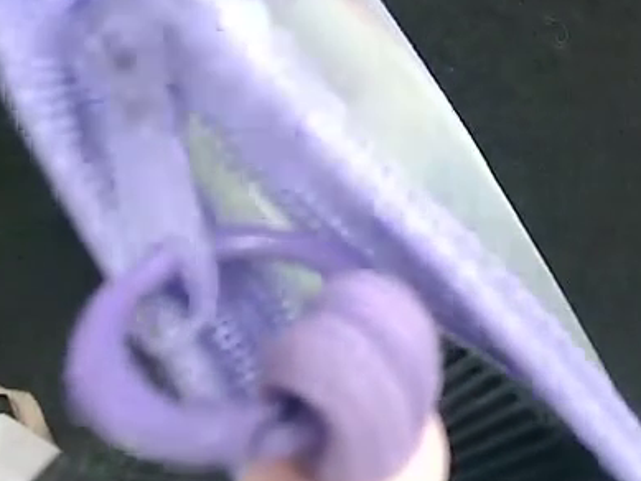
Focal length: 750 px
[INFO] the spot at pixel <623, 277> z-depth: 0.32 meters.
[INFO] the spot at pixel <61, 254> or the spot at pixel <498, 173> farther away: The spot at pixel <498, 173>.
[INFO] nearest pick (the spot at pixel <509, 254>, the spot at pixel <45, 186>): The spot at pixel <45, 186>.
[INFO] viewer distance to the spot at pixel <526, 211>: 0.30 meters.
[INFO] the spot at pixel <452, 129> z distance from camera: 0.28 meters.
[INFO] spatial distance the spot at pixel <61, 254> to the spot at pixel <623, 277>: 0.22 meters.
